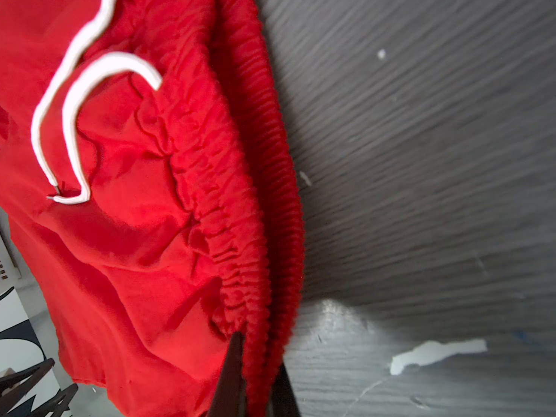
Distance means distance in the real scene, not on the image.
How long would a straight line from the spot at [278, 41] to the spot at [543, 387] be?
They're about 12.3 centimeters apart.
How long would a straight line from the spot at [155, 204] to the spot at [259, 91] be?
They're about 7.1 centimeters apart.
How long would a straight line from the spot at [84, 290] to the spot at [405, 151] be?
They're about 23.7 centimeters apart.
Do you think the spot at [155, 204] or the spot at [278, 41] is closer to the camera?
The spot at [278, 41], it seems.
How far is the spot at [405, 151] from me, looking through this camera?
Approximately 7.5 centimeters.
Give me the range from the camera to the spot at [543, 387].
About 7.2 centimeters.
